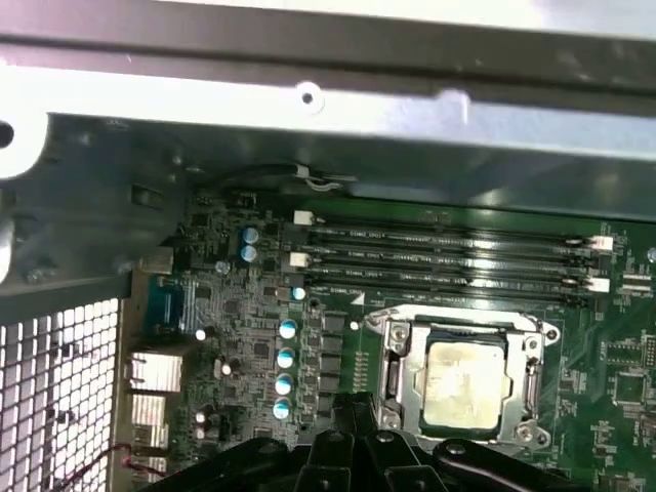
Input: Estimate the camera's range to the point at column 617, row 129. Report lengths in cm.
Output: Roughly 6.4 cm
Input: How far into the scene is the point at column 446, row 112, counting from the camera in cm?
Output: Roughly 6.4 cm
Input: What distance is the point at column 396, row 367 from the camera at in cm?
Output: Roughly 21.1 cm
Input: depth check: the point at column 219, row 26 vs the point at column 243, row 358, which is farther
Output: The point at column 243, row 358
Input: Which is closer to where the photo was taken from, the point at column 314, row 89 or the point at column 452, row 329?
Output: The point at column 314, row 89
